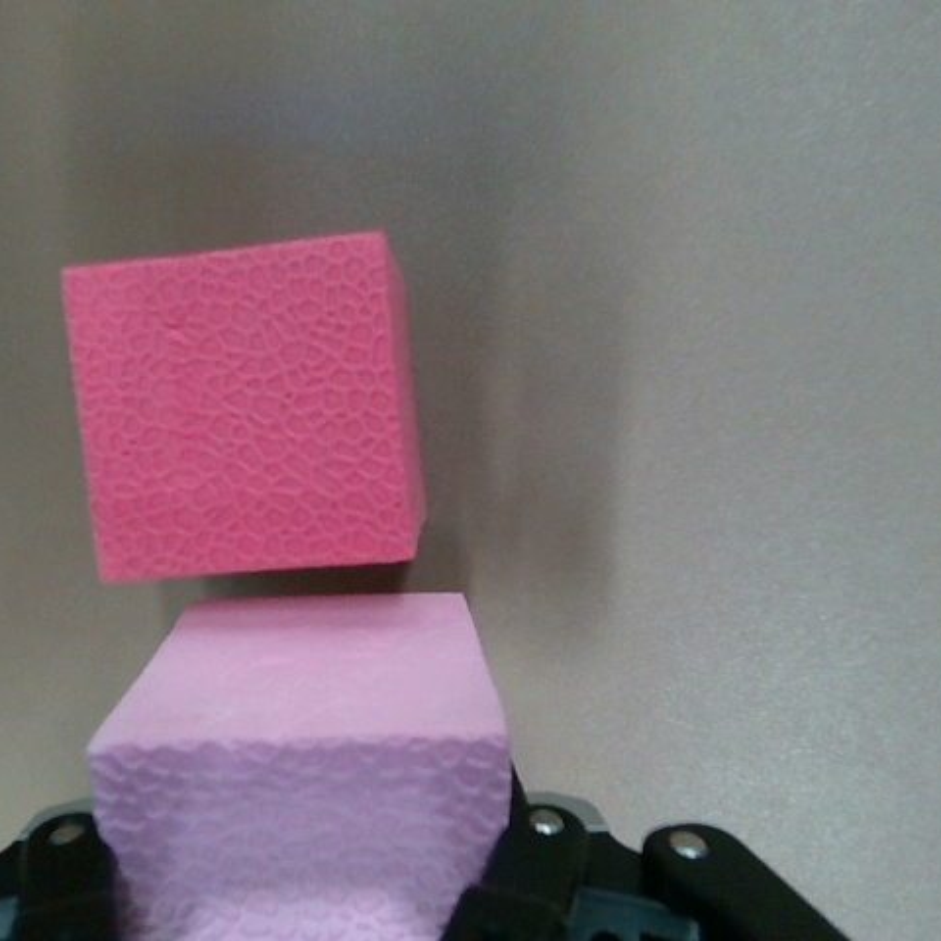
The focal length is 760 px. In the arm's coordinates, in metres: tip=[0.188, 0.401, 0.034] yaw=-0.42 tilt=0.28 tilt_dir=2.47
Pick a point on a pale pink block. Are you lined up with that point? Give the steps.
Pale pink block: pixel (300, 769)
Going straight down, the gripper lands at: (326, 749)
Gap right in the image ~ 0.015 m, after correcting for the viewing angle (in raw pixels, the point is left of the landing spot)
Gap up in the image ~ 0.020 m, after correcting for the viewing angle (in raw pixels, the point is below the landing spot)
Image right, in the arm's axes = (cos(yaw), sin(yaw)) = (cos(-0.42), sin(-0.42)) = (0.913, -0.408)
Image up, in the arm's axes = (-sin(yaw), cos(yaw)) = (0.408, 0.913)
Move = gap right * image right + gap up * image up = 0.015 * (0.913, -0.408) + 0.020 * (0.408, 0.913) = (0.022, 0.012) m
New position = tip + move = (0.188, 0.401) + (0.022, 0.012) = (0.210, 0.413) m
Distance to move = sqrt(0.022**2 + 0.012**2) = 0.025 m
Lined up (within 0.02 m)? 0.025 >= 0.02, so no
